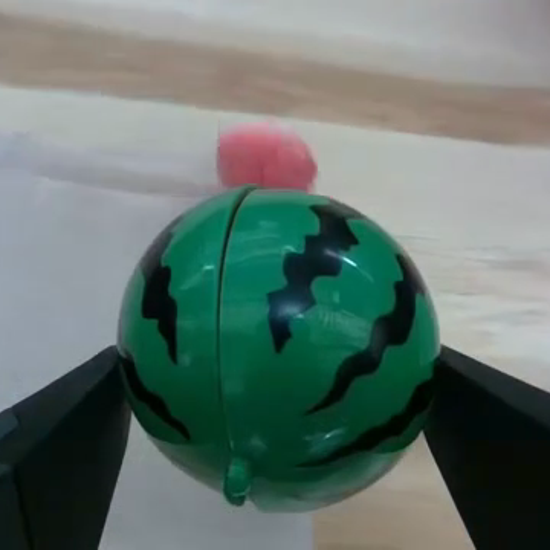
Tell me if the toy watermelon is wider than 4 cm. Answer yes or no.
Yes.
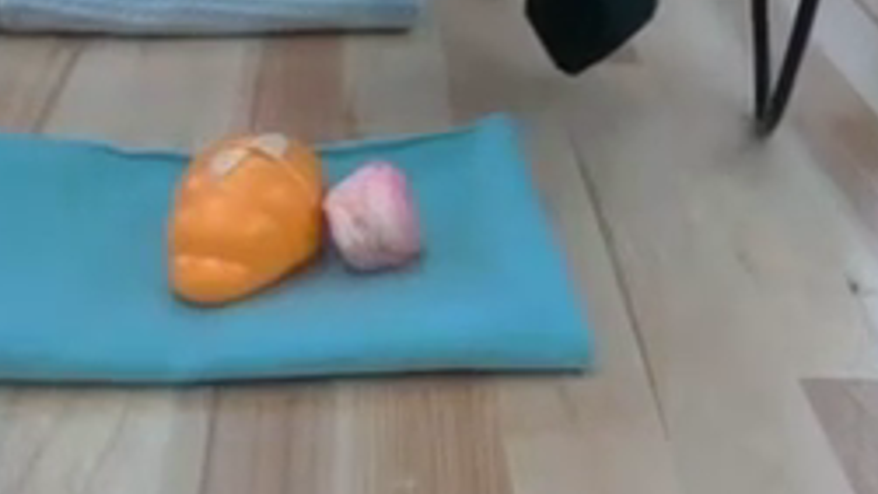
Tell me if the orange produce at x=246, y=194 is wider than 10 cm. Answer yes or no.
No.
